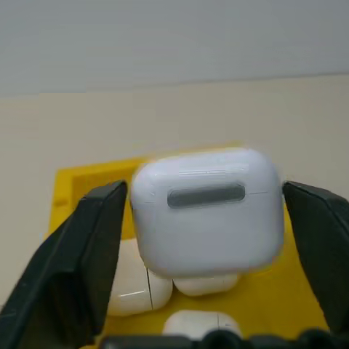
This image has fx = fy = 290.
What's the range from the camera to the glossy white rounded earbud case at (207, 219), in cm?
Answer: Roughly 9.0 centimeters from the viewpoint.
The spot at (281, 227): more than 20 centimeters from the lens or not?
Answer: Nope.
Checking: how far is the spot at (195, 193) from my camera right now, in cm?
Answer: Estimated at 8.8 centimeters.
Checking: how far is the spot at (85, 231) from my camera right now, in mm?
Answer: Estimated at 67 millimeters.
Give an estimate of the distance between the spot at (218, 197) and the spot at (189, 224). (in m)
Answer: Just about 0.012 meters.
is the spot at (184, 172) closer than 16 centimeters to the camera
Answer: Yep.
